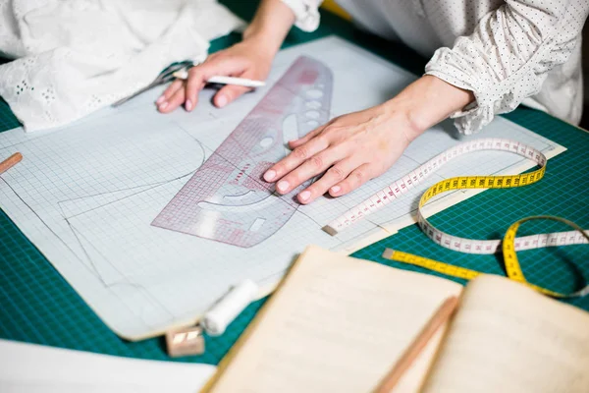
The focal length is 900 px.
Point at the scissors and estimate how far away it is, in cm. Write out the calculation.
Location: (160, 79)
Edges: (113, 106), (190, 60)
Apparent span = √((190 − 113)² + (106 − 60)²) = 90 px
Actual span ≈ 13.7 cm
Depth = focal length × actual span ÷ apparent span = 900 × 13.7 ÷ 90 = 137.0 cm
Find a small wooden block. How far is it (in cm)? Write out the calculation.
Location: (185, 341)
Edges: (166, 344), (203, 339)
Apparent span = √((203 − 166)² + (344 − 339)²) = 37 px
Actual span ≈ 3.9 cm
Depth = focal length × actual span ÷ apparent span = 900 × 3.9 ÷ 37 = 94.9 cm
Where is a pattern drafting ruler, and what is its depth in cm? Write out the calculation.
Location: (245, 162)
Edges: (200, 237), (324, 66)
Apparent span = √((324 − 200)² + (237 − 66)²) = 211 px
Actual span ≈ 27.5 cm
Depth = focal length × actual span ÷ apparent span = 900 × 27.5 ÷ 211 = 117.3 cm
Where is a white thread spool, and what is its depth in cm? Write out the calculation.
Location: (229, 308)
Edges: (206, 330), (255, 283)
Apparent span = √((255 − 206)² + (330 − 283)²) = 68 px
Actual span ≈ 7.2 cm
Depth = focal length × actual span ÷ apparent span = 900 × 7.2 ÷ 68 = 95.3 cm
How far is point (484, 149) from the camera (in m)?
1.242
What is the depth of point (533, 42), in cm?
116.9
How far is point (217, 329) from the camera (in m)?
0.950
